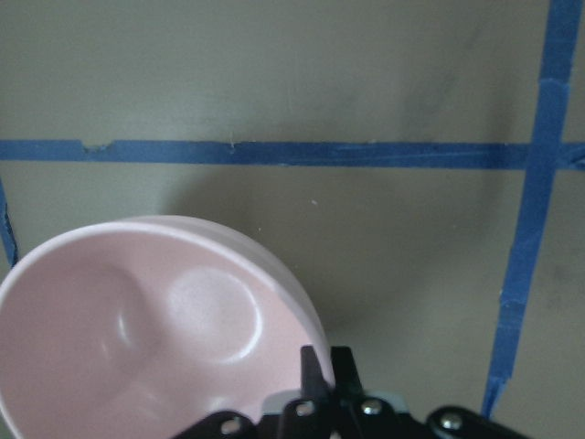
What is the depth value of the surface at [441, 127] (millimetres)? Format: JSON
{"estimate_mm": 156}
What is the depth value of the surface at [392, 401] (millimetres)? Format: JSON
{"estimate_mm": 118}
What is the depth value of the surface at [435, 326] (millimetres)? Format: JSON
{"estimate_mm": 186}
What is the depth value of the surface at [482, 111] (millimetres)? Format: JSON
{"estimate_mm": 151}
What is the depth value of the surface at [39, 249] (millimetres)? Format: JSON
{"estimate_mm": 140}
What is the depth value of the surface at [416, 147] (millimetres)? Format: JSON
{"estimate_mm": 160}
